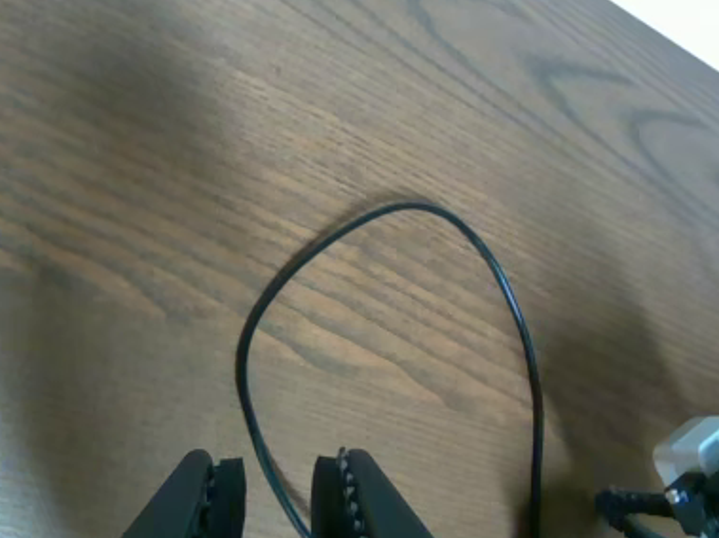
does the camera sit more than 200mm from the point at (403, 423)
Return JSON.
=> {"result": true}
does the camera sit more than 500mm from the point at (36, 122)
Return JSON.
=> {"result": false}
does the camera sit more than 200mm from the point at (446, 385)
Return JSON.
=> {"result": true}
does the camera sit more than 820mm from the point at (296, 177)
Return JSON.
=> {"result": false}
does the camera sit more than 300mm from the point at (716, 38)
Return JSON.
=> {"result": true}
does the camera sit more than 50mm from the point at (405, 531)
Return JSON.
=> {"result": true}
